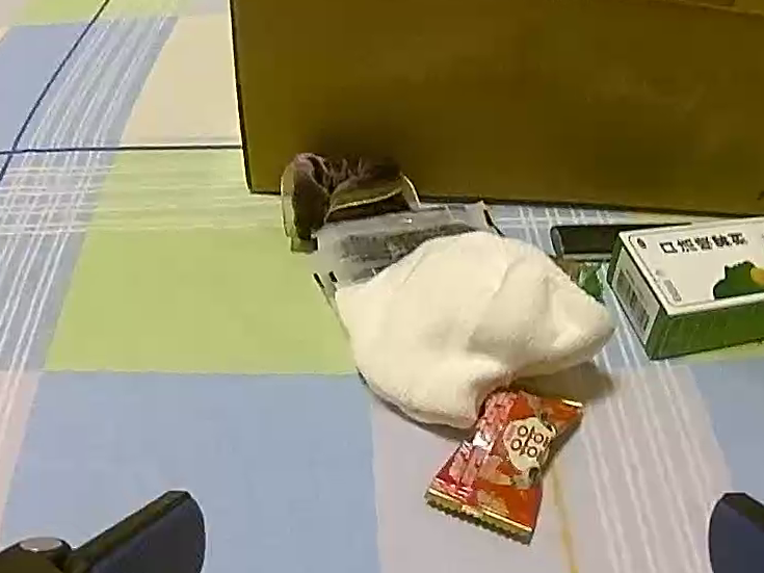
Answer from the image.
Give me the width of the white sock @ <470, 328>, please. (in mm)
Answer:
Approx. 91 mm
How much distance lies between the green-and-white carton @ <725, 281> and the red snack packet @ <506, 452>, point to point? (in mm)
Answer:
Approx. 138 mm
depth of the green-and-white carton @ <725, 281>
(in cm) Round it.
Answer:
Approx. 35 cm
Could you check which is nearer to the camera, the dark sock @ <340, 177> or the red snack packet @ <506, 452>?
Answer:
The red snack packet
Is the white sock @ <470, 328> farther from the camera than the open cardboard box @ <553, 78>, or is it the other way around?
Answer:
The open cardboard box
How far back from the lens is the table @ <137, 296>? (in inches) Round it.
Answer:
Approx. 14 in
